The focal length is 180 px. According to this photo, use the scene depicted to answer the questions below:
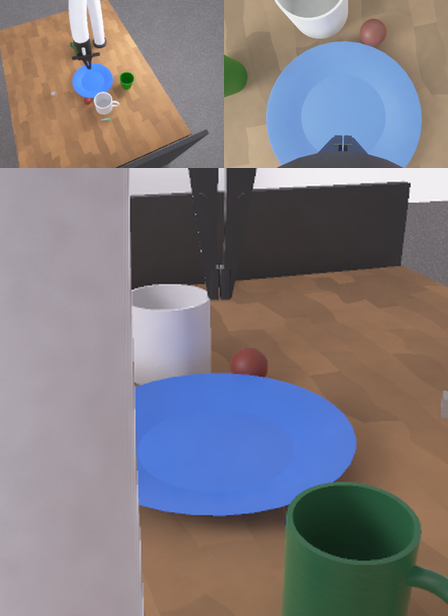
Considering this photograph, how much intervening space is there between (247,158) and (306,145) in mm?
102

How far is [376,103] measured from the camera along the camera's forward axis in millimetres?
286

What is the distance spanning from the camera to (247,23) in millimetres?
305

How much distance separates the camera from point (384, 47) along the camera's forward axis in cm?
28.9

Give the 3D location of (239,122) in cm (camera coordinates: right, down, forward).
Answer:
(-15.9, 6.3, 30.5)

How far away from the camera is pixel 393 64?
0.884 ft

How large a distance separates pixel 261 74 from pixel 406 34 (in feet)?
0.801

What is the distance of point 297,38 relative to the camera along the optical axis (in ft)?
0.980

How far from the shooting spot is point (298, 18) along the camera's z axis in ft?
0.697

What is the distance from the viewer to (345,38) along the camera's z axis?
293 millimetres

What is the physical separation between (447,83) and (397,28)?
0.118 meters

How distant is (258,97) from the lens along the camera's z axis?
303 mm

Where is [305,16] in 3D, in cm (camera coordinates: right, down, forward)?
(-4.9, -10.8, 29.4)

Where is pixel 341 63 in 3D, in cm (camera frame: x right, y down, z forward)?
(0.8, -3.2, 28.4)

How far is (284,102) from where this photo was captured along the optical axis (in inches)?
11.27

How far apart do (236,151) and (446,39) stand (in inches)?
15.15
